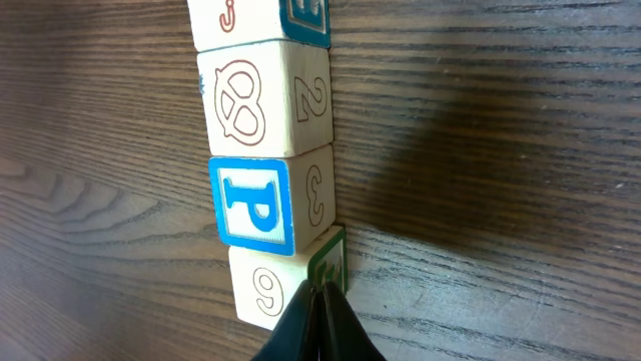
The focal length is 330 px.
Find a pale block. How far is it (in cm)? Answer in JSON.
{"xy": [274, 202], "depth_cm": 9.6}
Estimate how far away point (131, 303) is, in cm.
20.4
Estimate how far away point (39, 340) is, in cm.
29.3
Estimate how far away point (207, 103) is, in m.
0.098
